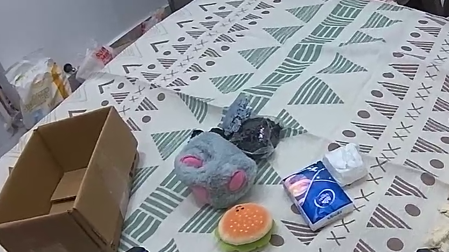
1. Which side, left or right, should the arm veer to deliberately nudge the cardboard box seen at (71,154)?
left
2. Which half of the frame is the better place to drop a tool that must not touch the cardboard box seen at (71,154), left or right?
right
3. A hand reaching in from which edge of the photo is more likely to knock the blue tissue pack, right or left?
right
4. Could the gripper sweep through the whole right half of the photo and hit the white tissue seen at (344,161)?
yes
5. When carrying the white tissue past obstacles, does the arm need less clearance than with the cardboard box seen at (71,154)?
yes
